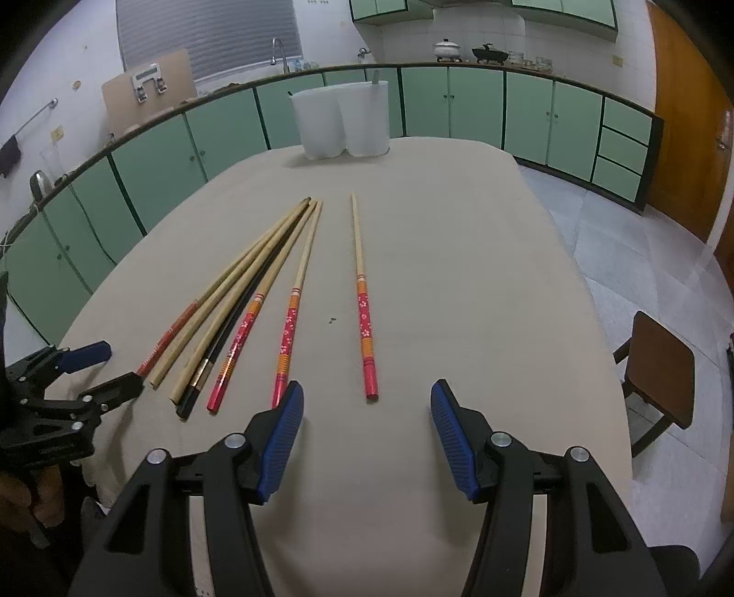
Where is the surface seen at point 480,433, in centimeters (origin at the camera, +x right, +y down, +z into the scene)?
(3.7, 3.9, 8.0)

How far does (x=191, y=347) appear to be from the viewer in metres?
0.173

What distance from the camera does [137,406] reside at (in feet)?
0.460

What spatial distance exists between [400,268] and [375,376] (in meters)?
0.088

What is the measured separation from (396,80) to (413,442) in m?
2.670

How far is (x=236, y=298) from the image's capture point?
196 mm

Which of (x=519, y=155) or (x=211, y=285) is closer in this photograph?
(x=211, y=285)

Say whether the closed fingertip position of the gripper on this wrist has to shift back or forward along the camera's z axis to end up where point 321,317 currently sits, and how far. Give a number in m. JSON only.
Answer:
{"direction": "forward", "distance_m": 0.047}

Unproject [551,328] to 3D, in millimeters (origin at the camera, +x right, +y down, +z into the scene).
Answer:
(115, 10, 148)

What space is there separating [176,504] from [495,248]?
0.244 meters

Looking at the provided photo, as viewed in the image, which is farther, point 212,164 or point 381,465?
point 212,164

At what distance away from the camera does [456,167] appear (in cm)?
33.6

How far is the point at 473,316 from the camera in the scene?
0.534 ft

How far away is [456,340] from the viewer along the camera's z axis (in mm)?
153

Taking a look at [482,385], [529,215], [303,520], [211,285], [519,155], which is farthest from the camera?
[519,155]

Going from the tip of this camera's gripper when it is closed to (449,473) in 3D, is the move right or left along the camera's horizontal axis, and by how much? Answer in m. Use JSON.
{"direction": "right", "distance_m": 0.035}

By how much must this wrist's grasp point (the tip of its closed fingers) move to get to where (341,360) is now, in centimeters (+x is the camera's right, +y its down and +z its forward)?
(-1.5, -1.0, 2.4)

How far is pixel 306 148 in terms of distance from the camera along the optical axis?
41.3 cm

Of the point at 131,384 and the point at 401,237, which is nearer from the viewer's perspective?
the point at 131,384

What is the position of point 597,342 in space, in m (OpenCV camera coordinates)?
(0.148, 0.019, 0.135)

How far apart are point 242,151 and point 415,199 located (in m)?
1.519

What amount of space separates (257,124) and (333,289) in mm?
1645

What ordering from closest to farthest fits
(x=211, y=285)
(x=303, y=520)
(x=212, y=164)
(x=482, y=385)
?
(x=303, y=520) → (x=482, y=385) → (x=211, y=285) → (x=212, y=164)

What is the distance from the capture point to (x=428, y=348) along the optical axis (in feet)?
0.498

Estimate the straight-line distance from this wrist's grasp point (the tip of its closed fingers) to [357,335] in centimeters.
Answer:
4.2

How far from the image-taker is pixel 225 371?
152 mm

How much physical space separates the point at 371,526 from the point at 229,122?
1725 millimetres
